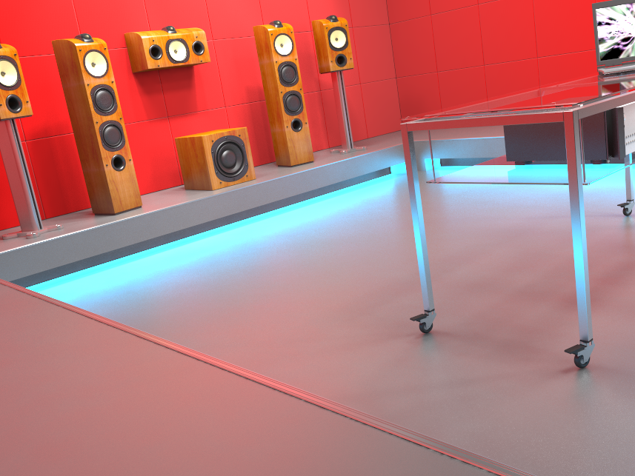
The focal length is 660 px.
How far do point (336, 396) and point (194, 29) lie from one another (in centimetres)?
351

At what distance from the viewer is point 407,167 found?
1.99 meters

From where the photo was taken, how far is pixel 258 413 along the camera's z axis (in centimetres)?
124

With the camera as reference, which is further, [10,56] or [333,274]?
[10,56]

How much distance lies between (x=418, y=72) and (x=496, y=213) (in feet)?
9.56

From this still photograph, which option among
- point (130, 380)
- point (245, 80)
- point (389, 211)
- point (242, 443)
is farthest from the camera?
point (245, 80)

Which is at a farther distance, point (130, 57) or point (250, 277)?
point (130, 57)

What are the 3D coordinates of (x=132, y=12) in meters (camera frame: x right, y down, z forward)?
(-1.26, -1.54, 4.49)

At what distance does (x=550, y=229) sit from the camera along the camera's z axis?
307cm

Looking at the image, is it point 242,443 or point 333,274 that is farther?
point 333,274

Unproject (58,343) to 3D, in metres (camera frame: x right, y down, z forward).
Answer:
(-0.71, 0.29, 1.83)

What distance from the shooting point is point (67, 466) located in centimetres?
117

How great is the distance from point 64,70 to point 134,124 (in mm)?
783

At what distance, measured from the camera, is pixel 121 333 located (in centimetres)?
182

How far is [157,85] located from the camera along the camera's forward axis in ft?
15.3

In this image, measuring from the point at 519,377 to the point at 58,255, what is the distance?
103 inches

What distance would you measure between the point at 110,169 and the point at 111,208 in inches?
9.0

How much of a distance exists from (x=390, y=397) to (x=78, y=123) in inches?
114

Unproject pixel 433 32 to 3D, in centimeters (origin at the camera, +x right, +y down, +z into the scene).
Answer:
(104, -184, 584)

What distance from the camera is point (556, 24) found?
4.99m

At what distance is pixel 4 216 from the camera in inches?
160

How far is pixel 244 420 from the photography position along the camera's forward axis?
1227mm

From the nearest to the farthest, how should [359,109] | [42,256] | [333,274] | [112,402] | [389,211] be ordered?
[112,402]
[333,274]
[42,256]
[389,211]
[359,109]
